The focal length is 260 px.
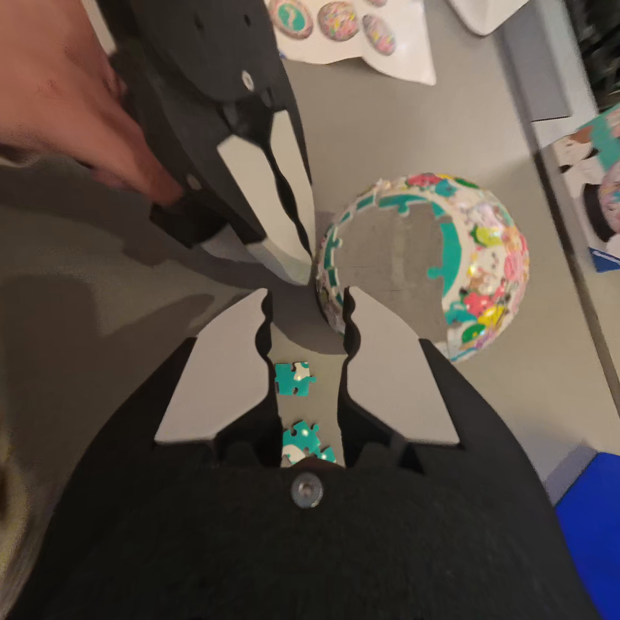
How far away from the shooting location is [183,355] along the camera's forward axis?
85 millimetres

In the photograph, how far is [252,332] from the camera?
3.70 inches

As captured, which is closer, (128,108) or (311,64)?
(128,108)

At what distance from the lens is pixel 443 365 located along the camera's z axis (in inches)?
3.22

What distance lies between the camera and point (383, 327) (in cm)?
9.8

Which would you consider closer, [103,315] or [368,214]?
[368,214]

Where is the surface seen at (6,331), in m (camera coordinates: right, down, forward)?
(-0.196, 0.014, 0.168)

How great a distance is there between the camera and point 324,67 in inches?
10.30

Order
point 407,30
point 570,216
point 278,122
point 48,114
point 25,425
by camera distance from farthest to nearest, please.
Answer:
point 570,216
point 407,30
point 25,425
point 278,122
point 48,114

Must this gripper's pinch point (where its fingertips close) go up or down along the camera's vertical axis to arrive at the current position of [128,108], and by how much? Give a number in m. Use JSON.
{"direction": "up", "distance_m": 0.067}

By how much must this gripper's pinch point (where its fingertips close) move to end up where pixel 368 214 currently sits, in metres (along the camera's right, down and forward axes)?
(0.032, -0.042, -0.002)

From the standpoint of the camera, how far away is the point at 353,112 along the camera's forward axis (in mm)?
268

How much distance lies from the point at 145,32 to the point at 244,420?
0.361 feet

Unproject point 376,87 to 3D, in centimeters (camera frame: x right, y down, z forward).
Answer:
(7.1, -23.8, 27.9)

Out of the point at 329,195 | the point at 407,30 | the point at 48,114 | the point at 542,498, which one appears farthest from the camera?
the point at 407,30

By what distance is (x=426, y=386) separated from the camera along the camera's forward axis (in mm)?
75

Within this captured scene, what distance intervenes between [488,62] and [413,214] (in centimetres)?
38.7

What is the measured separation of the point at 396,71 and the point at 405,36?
0.05 m

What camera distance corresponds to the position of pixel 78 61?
90mm

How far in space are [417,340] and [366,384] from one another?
0.03 m

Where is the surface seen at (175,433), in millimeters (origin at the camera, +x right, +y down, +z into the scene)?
(-32, 30, 62)

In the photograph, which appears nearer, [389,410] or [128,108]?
[389,410]

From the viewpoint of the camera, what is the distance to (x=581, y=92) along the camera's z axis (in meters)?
0.39

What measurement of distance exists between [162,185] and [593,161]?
0.49 meters

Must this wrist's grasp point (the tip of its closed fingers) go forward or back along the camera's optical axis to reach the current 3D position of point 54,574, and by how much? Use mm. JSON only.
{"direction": "back", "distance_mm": 101}

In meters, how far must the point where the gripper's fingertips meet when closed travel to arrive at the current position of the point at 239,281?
0.09

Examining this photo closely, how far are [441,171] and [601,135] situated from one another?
21.3 cm
